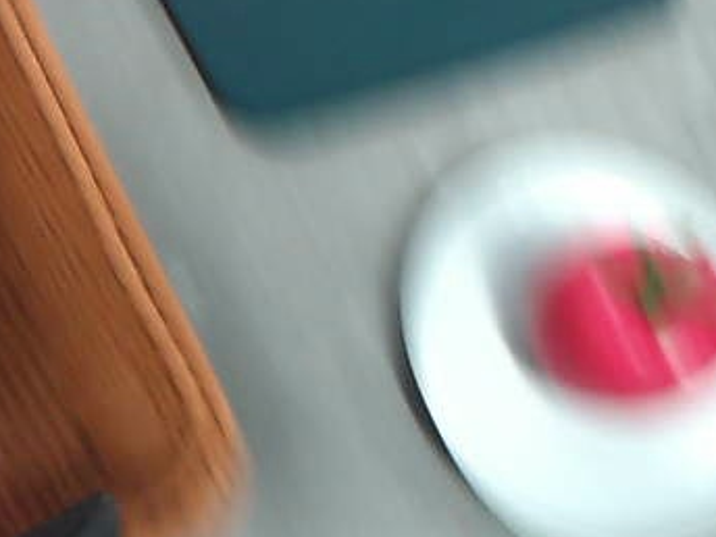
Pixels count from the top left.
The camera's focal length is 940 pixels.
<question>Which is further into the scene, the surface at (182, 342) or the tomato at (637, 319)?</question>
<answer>The tomato at (637, 319)</answer>
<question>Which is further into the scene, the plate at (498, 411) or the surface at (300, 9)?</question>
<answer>The surface at (300, 9)</answer>
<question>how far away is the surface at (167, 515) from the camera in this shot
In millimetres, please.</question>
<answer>About 276 mm</answer>
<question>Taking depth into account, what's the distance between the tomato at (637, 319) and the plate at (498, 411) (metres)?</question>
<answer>About 0.070 m</answer>
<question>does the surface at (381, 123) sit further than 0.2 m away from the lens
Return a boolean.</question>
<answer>True</answer>
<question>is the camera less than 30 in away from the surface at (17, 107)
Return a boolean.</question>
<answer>True</answer>
